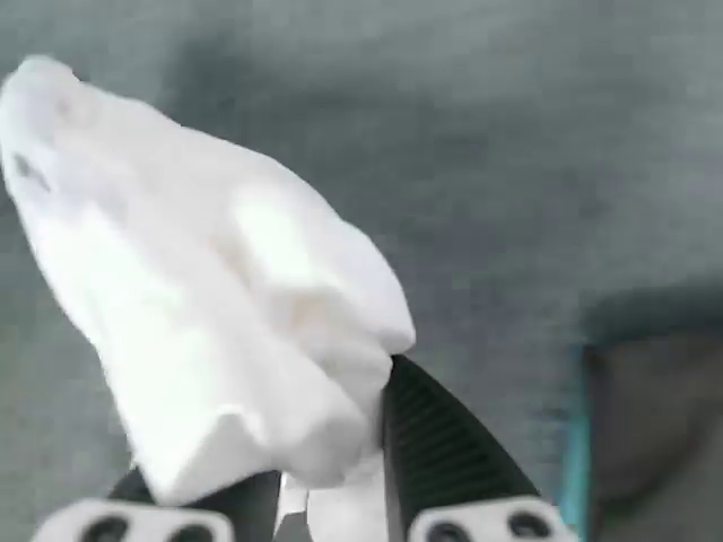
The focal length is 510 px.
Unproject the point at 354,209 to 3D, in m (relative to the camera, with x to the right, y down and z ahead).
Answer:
(-0.008, -0.030, 0.241)

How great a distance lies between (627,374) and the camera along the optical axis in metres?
0.234

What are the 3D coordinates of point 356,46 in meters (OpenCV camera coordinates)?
(-0.007, -0.103, 0.233)

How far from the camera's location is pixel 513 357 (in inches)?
10.16

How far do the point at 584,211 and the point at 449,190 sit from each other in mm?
70

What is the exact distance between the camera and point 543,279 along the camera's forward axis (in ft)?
0.838

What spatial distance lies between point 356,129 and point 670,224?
166 millimetres

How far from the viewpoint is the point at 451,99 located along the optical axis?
0.787 ft

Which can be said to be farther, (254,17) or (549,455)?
(549,455)

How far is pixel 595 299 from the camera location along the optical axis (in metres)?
0.260

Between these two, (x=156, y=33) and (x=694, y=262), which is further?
(x=694, y=262)

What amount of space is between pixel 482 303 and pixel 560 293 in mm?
41

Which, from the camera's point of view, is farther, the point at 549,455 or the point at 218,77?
the point at 549,455

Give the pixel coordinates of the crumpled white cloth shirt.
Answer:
[215,304]

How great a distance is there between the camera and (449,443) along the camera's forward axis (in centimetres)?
9.7

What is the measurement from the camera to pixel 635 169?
0.254 metres

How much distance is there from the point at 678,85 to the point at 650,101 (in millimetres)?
16

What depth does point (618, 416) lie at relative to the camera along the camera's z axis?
0.776 ft
